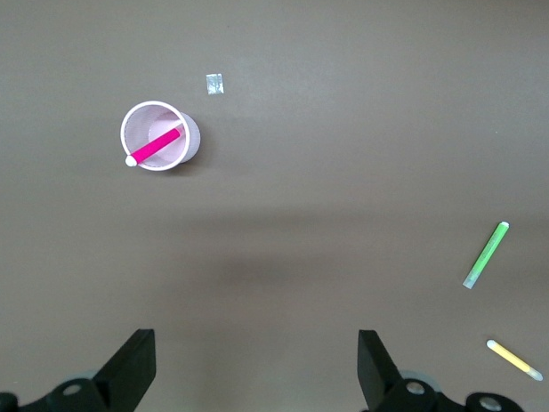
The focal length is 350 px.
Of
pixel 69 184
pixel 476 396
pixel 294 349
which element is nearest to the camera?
pixel 476 396

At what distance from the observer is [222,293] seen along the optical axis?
60.9 cm

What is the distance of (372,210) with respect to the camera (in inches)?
22.96

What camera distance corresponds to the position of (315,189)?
575 millimetres

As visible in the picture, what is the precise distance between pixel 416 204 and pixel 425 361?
307 mm

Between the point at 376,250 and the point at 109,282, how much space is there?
0.468 metres

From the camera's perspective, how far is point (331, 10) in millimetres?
521

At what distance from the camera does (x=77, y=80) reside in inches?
21.09

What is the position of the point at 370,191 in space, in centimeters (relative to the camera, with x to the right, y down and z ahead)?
(16.1, -2.4, 57.7)

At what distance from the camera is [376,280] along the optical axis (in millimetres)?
608

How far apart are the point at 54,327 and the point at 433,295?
2.242 feet

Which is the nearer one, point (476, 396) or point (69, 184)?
point (476, 396)

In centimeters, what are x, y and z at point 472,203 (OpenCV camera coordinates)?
(33.9, -0.5, 58.3)

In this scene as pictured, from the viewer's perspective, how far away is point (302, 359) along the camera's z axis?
0.636 meters

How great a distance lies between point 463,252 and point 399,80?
1.038ft

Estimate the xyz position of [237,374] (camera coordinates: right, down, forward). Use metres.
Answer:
(-0.070, 0.314, 0.641)

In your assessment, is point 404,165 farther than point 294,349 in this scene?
No

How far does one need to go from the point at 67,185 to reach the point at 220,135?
266 millimetres

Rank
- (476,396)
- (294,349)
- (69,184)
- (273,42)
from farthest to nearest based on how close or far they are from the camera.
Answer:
(294,349), (69,184), (273,42), (476,396)

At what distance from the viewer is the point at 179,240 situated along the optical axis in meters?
0.589

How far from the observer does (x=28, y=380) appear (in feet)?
2.086

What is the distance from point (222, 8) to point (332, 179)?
313mm
